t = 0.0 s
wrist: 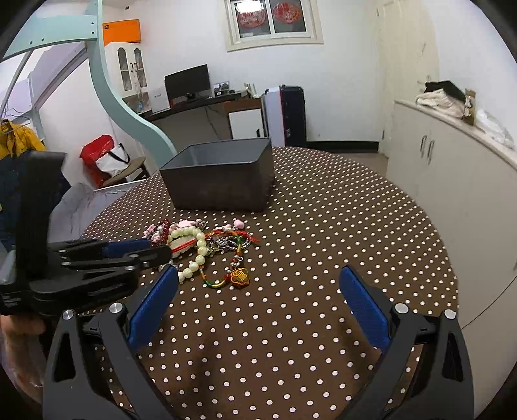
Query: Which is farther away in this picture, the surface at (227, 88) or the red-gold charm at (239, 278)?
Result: the surface at (227, 88)
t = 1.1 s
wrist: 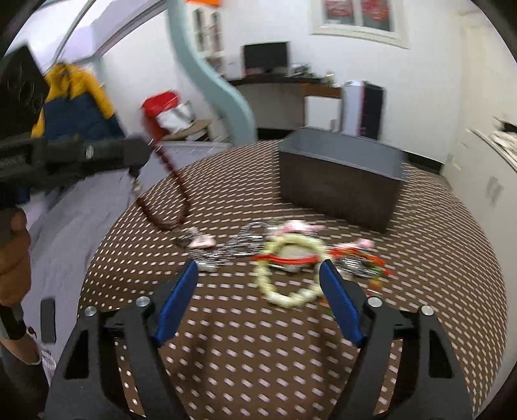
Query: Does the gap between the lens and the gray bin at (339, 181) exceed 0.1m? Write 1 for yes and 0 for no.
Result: 1
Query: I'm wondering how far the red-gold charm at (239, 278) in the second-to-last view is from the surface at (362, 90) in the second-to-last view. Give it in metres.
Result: 2.32m
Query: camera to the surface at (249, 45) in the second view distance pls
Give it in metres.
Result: 1.52m
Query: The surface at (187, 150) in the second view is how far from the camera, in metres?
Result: 0.84m
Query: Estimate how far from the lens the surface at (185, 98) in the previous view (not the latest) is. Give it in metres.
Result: 1.81m
